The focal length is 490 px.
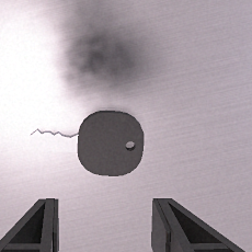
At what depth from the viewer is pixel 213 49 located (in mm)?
200

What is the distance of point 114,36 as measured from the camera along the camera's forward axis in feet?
0.638

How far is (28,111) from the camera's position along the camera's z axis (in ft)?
0.654

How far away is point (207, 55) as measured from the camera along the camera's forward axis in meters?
0.201
